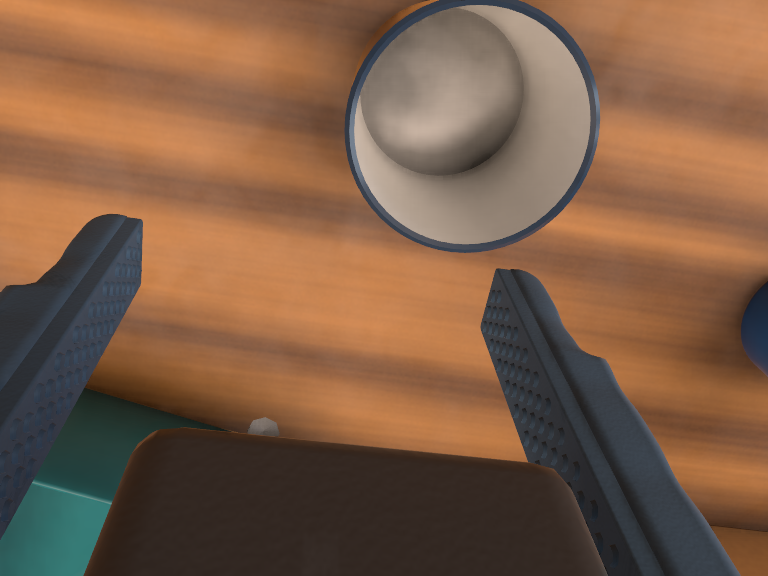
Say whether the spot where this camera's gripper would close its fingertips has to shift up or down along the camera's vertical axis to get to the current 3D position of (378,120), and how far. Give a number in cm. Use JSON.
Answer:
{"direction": "up", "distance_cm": 7.0}

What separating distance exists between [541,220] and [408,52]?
10.8 centimetres

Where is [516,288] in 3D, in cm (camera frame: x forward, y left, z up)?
(16.0, -3.0, 0.0)

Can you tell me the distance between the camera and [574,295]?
1.148 feet

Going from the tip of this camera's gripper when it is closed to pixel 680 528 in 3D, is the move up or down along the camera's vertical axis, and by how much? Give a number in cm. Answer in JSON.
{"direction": "down", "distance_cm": 3.5}

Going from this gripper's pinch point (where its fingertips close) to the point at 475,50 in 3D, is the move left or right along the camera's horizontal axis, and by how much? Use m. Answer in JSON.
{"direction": "right", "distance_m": 0.053}

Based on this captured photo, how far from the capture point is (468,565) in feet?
0.14

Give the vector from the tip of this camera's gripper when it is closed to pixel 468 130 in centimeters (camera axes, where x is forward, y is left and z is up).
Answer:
(14.4, -5.2, 6.6)

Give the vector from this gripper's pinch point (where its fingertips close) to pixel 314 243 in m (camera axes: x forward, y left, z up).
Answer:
(0.167, 0.018, 0.018)

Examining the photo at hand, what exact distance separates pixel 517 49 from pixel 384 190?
92mm

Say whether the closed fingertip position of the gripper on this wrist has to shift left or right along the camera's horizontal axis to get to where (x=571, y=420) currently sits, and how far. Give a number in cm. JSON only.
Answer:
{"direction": "right", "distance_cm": 4.6}

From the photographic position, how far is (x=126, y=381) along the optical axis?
36.0cm

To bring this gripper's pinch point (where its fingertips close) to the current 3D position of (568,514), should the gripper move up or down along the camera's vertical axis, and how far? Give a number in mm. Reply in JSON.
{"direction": "down", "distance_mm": 18}

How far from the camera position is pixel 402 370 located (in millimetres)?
363

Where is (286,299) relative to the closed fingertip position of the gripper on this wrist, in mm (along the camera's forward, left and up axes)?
(178, 32, -8)

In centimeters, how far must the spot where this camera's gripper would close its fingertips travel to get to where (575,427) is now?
7.4

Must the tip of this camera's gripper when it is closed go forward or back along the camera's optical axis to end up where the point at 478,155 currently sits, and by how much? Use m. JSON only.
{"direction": "forward", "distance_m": 0.148}

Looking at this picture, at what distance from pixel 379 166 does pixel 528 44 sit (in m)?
0.07

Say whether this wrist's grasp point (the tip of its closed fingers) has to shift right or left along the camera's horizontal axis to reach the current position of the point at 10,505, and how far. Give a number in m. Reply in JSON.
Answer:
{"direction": "left", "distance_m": 0.036}

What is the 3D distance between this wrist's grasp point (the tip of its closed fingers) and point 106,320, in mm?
50
